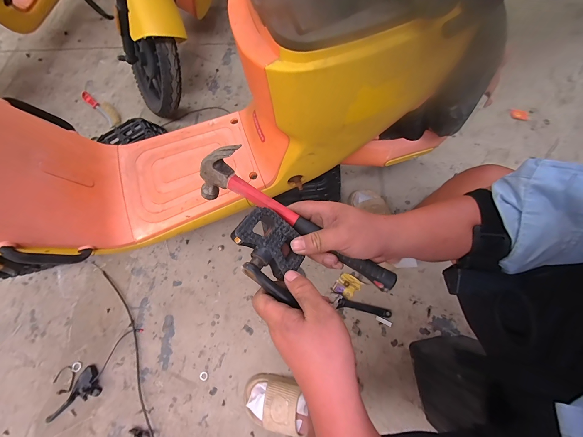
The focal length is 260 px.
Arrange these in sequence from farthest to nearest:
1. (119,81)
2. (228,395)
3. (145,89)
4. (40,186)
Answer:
(119,81)
(145,89)
(228,395)
(40,186)

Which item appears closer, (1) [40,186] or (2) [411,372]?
(1) [40,186]

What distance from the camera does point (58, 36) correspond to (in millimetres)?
1349

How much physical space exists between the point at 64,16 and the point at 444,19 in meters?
1.932

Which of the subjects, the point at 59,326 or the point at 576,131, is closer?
the point at 59,326

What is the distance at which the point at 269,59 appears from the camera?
0.366 m

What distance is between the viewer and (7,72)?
1.255m

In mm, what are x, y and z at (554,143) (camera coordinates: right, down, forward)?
(1129, -321, 1121)

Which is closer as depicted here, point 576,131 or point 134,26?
point 134,26

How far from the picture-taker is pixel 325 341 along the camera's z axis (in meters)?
0.235

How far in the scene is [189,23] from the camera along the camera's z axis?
4.530 feet

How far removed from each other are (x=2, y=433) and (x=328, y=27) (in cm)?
129.1

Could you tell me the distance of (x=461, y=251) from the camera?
0.306 meters

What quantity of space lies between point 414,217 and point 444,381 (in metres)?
0.491

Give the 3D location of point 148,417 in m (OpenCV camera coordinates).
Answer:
(-0.392, 0.545, 0.716)

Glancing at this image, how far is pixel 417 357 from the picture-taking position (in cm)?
67.9

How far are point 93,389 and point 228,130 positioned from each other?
0.815 m

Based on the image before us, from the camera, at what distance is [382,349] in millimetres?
780

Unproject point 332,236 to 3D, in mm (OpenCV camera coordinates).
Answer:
(46, 21, 290)

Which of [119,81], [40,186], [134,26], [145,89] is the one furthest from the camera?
[119,81]

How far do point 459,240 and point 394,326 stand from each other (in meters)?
0.604

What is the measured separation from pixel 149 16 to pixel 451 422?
4.446 feet

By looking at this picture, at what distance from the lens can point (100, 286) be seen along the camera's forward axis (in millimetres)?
856
